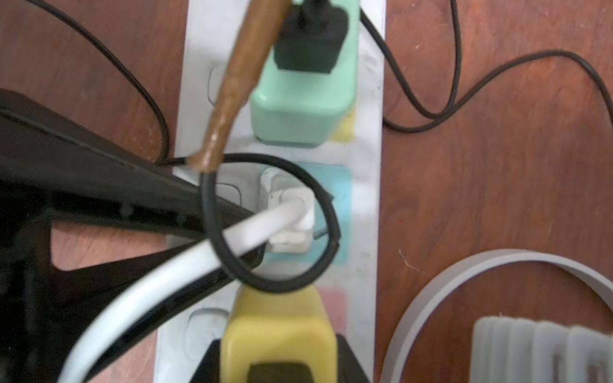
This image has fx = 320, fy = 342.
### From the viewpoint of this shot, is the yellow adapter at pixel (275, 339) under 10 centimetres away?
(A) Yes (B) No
A

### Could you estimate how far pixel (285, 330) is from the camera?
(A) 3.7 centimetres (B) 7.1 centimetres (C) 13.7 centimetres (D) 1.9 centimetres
B

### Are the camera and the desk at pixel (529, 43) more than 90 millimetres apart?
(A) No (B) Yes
B

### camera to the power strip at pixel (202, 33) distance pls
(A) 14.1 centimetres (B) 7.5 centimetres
A

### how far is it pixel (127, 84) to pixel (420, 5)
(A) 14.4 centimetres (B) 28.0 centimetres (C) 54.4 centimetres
A

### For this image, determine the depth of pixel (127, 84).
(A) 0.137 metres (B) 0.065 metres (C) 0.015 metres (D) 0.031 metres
A

